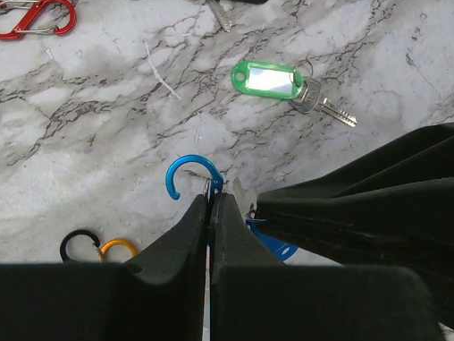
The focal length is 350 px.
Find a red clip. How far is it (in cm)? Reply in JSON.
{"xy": [23, 28], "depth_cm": 19.9}
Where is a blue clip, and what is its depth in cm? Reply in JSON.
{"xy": [215, 185], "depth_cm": 14.6}
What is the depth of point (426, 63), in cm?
26.0
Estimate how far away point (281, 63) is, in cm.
23.6
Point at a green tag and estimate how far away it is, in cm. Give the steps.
Position in the image: (256, 78)
Edges: (231, 75), (303, 85)
Size in pixels = sqrt((303 - 231)^2 + (85 - 75)^2) = 73 px
True size: about 4.8 cm
Distance = focal length * true size / size in pixels = 350 * 4.8 / 73 = 23.0 cm
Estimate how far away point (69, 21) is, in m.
0.203
